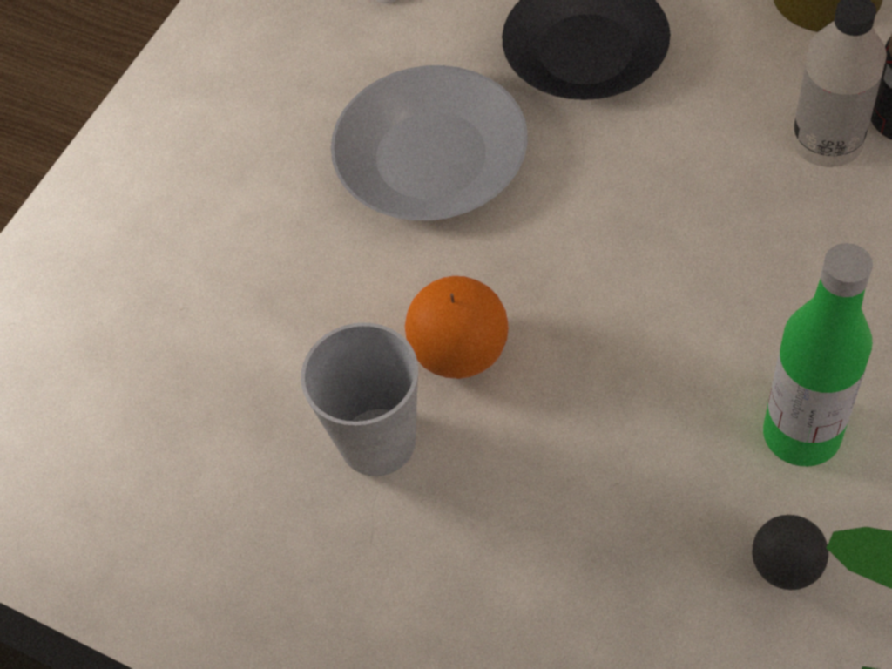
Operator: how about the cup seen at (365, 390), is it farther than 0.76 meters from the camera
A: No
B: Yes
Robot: B
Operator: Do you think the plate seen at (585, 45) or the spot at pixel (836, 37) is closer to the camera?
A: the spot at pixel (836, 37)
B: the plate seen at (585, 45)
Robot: A
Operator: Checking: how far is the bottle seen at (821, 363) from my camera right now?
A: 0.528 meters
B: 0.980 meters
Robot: B
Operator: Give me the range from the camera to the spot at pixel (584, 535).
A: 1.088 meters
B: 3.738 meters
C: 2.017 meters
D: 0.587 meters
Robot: A
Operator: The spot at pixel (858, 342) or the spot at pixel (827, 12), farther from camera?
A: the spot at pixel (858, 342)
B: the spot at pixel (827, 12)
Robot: B
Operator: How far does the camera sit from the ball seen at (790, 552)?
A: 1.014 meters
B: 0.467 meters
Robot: A
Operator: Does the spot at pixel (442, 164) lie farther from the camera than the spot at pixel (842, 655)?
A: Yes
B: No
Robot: A
